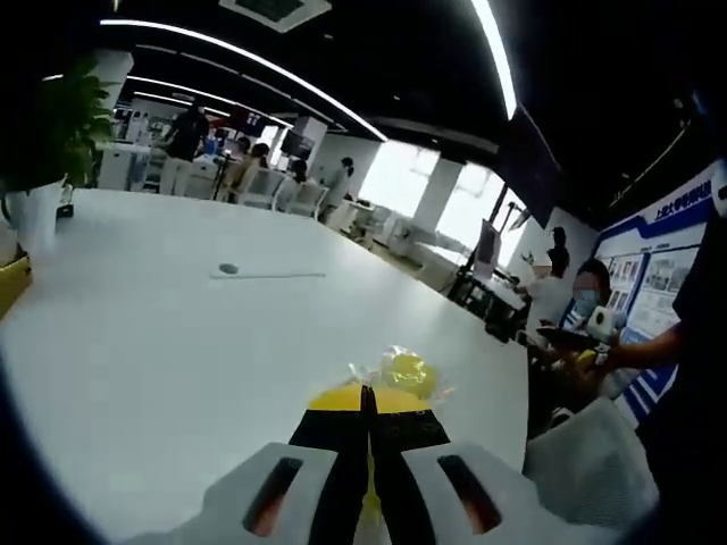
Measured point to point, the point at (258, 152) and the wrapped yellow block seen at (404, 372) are 2667 mm apart.
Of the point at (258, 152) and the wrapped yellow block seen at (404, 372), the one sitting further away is the point at (258, 152).
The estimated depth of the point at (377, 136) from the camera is 5526 mm.
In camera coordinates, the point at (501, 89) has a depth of 1519 mm.
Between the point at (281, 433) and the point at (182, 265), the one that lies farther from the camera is the point at (182, 265).
